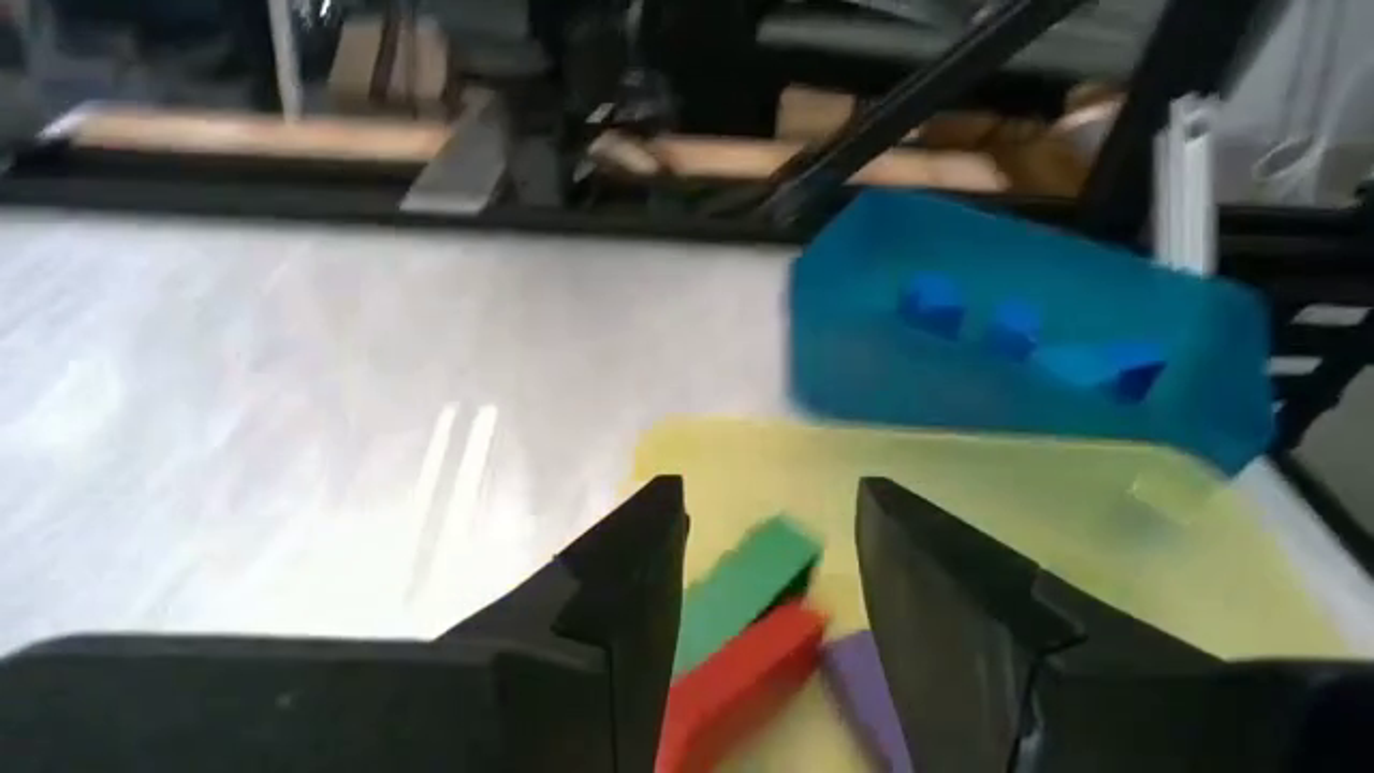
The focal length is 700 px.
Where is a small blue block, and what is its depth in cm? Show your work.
Pixel: (932, 303)
Opposite edges: (905, 293), (962, 312)
Size in pixels = sqrt((962 - 905)^2 + (312 - 293)^2) = 60 px
Real size ≈ 3.0 cm
Depth = focal length * real size / size in pixels = 700 * 3.0 / 60 = 35.0 cm
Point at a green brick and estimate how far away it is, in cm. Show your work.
Pixel: (756, 578)
Opposite edges: (716, 565), (753, 619)
Size in pixels = sqrt((753 - 716)^2 + (619 - 565)^2) = 65 px
Real size ≈ 2.1 cm
Depth = focal length * real size / size in pixels = 700 * 2.1 / 65 = 22.6 cm
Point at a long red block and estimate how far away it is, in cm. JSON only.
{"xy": [726, 696], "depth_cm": 18.3}
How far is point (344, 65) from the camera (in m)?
2.719
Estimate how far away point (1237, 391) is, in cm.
27.6
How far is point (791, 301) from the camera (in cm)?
29.9
